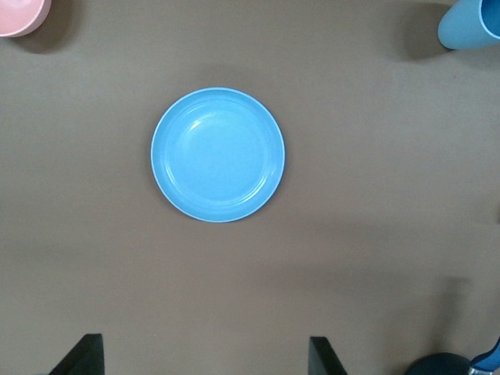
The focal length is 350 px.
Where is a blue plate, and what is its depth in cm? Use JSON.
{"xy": [217, 143], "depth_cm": 53.1}
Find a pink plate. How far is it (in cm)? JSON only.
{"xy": [4, 18], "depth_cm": 47.9}
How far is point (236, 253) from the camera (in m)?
0.579
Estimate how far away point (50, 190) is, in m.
0.549
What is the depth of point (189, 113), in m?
0.516
